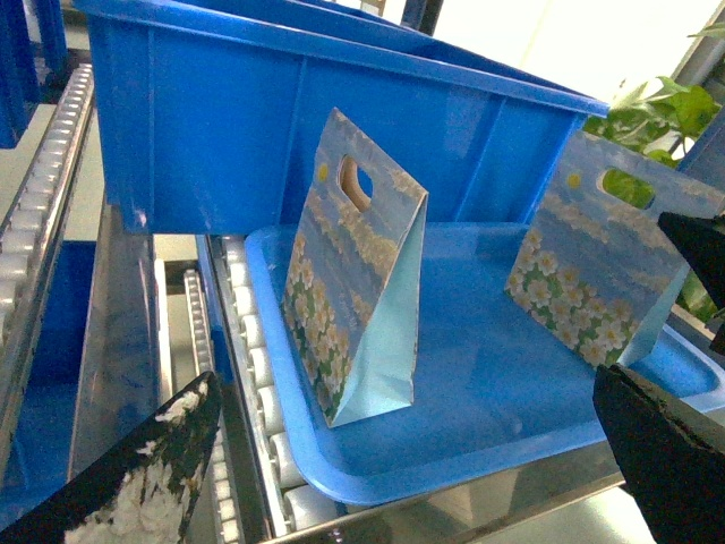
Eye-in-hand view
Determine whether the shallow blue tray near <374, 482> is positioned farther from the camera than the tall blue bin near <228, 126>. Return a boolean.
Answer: false
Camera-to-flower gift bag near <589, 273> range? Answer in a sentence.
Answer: Relative to the camera, the flower gift bag near <589, 273> sits at a depth of 35.9 centimetres.
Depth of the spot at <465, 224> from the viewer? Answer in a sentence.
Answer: From where the picture was taken, the spot at <465, 224> is about 49.7 centimetres away.
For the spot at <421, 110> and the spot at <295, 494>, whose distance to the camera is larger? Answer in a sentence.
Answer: Of the two, the spot at <421, 110> and the spot at <295, 494>, the farther is the spot at <421, 110>.
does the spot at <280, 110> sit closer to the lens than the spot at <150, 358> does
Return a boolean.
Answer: false
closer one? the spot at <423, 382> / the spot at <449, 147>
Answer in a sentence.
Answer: When the spot at <423, 382> and the spot at <449, 147> are compared by distance to the camera, the closer is the spot at <423, 382>.
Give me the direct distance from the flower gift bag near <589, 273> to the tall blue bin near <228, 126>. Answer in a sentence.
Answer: Going straight from the flower gift bag near <589, 273> to the tall blue bin near <228, 126> covers 30.1 centimetres.
